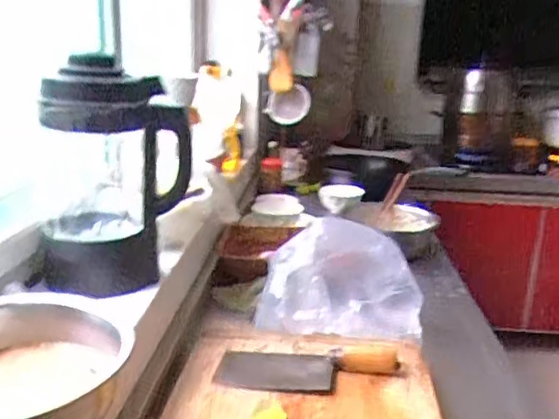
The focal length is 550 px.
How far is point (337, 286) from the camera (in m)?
0.785
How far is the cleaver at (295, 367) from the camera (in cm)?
72.1
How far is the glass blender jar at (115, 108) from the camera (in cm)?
72.5
